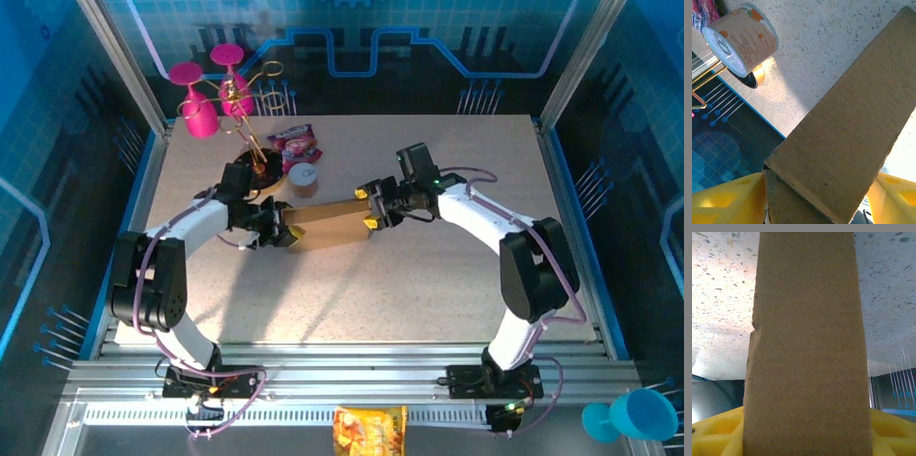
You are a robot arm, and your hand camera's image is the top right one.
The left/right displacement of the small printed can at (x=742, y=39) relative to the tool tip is 9.0 centimetres to the left.
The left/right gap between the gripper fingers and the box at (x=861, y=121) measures 1.9 centimetres to the right.
